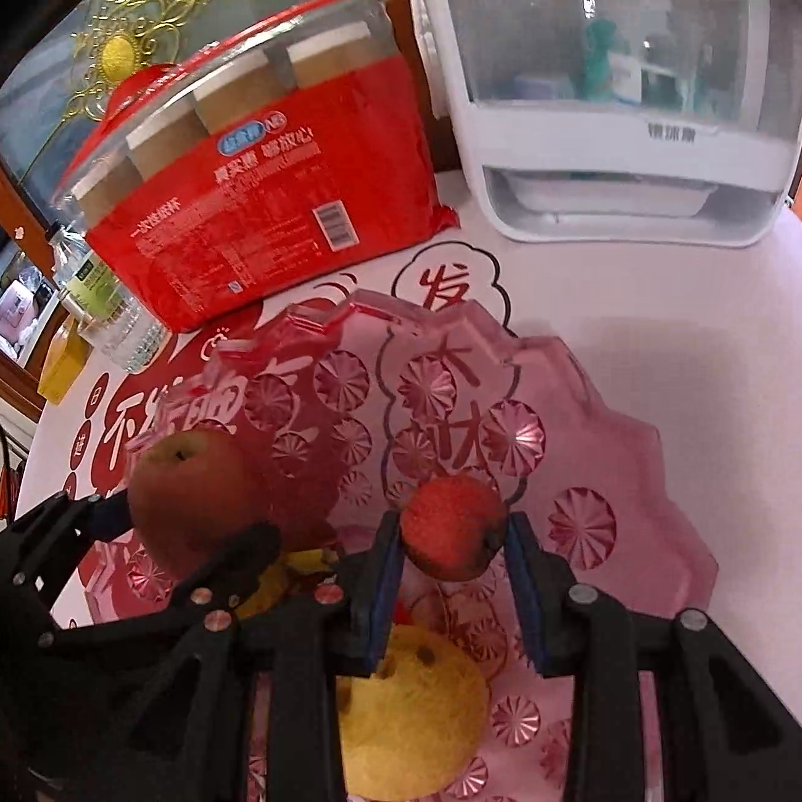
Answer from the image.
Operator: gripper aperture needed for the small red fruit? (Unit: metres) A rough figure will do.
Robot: 0.03
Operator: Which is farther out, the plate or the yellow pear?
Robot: plate
